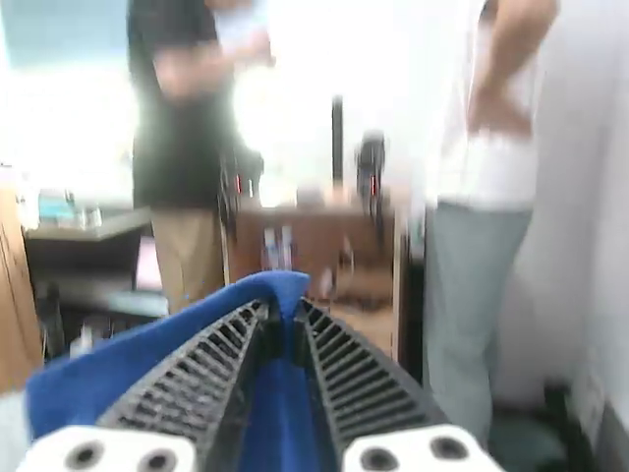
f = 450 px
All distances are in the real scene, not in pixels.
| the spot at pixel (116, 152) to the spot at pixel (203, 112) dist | 3.8 ft |
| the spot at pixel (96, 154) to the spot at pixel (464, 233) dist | 6.4 ft |
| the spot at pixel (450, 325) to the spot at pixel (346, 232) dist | 1.5 ft |
